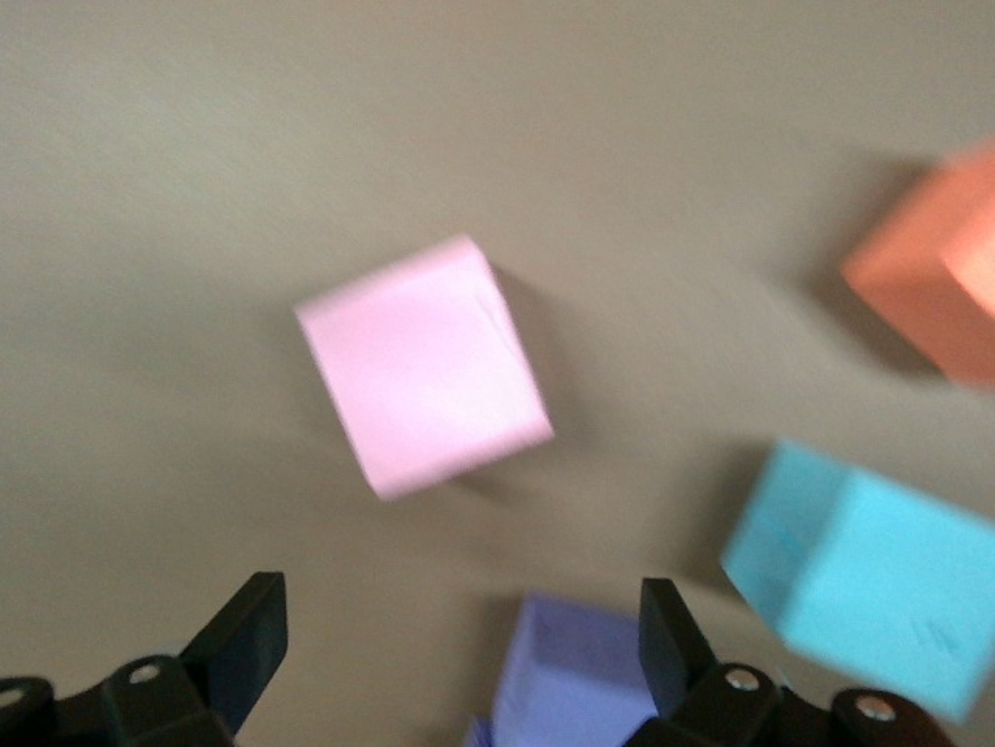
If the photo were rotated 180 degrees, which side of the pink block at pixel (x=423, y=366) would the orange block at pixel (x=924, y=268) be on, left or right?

left

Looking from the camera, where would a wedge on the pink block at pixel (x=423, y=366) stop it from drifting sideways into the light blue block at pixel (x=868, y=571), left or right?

right

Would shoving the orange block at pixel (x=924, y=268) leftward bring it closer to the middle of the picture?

yes

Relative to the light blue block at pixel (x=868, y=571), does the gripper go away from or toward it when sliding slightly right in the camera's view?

toward

